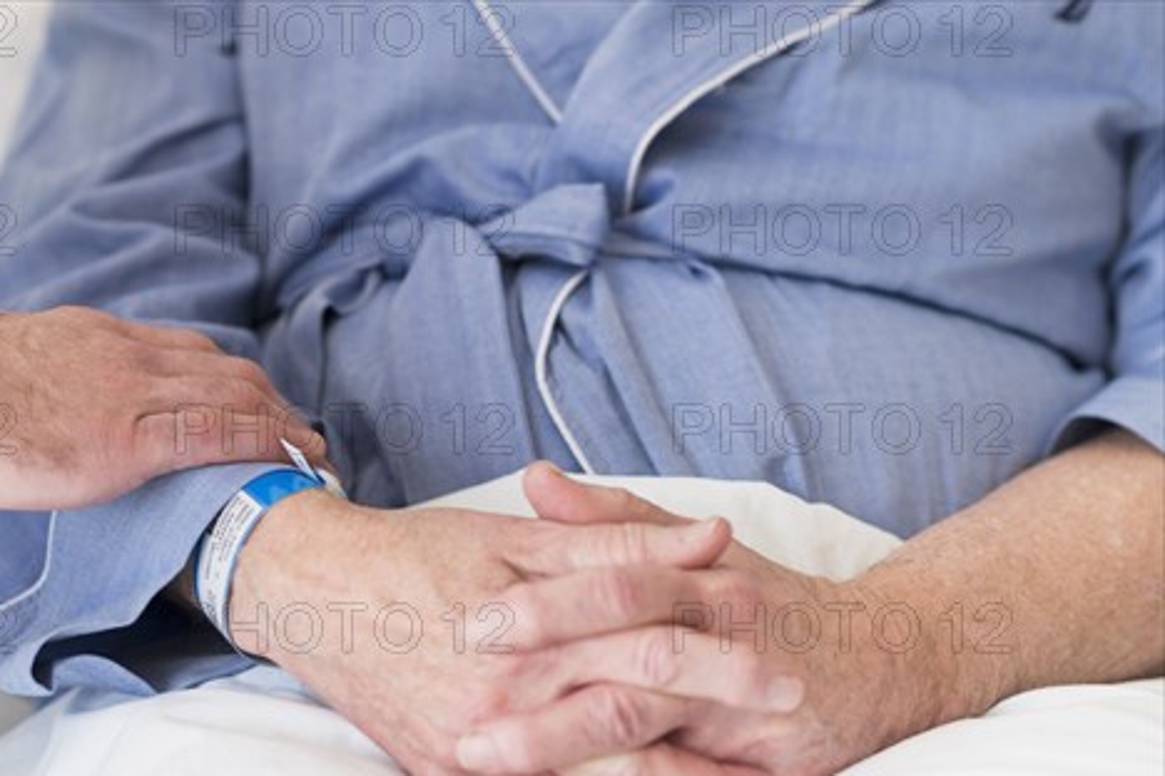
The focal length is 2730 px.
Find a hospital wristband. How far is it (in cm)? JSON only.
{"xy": [237, 533], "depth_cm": 99.7}
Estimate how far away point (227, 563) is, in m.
0.99
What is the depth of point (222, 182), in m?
1.23
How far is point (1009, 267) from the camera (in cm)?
117.0
